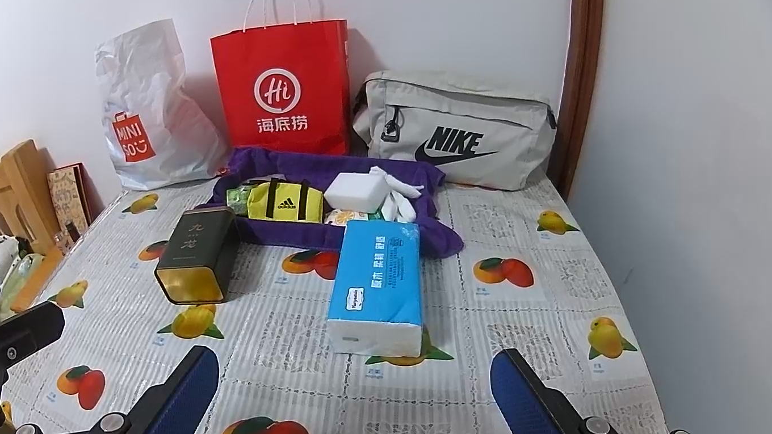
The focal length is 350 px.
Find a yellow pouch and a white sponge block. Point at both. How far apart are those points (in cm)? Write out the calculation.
Yellow pouch: at (270, 201), depth ≈ 49.1 cm
White sponge block: at (352, 191), depth ≈ 48.1 cm
Difference across the image ≈ 11.9 cm
Depth difference = 49.1 − 48.1 = 1.0 cm
Total distance = √(difference across the image² + depth difference²) = √(11.9² + 1.0²) = 11.9 cm
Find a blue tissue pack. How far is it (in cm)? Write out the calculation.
Location: (374, 303)
Edge pixels: (333, 288), (420, 288)
Span in the image = 420 − 333 = 87 px
Actual span ≈ 8.4 cm
Depth = focal length × actual span ÷ span in the image = 350 × 8.4 ÷ 87 = 33.8 cm
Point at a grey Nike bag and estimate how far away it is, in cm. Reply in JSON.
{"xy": [488, 134], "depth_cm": 54.0}
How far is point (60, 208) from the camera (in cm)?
78.3
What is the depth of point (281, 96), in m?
0.565
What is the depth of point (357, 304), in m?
0.321
